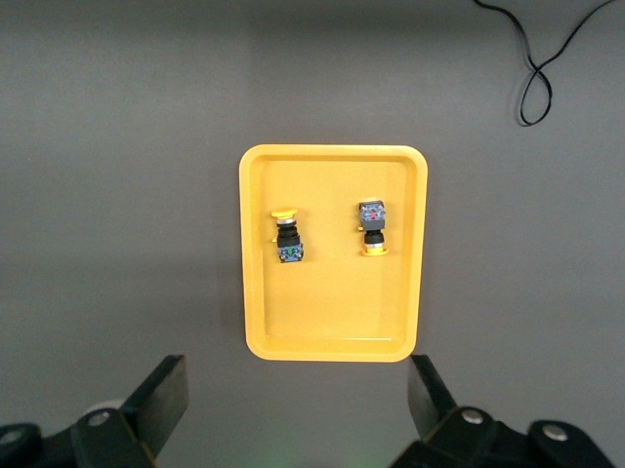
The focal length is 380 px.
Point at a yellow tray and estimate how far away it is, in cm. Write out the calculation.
Pixel: (339, 304)
Edge pixels: (330, 359), (333, 145)
Apparent size = √((333 - 330)² + (359 - 145)²) = 214 px
Real size ≈ 33.1 cm
Distance = focal length · real size / apparent size = 380 · 33.1 / 214 = 58.8 cm
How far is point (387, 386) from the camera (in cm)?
63.5
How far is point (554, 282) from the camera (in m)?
0.58
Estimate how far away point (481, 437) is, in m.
0.10
